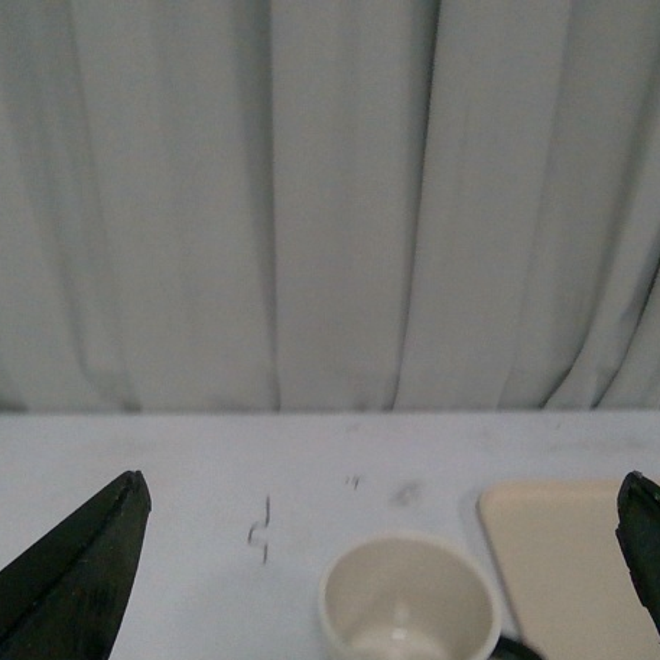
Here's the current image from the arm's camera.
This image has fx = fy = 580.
| claw tip to the mug at (410, 614) distance | 32.1 centimeters |
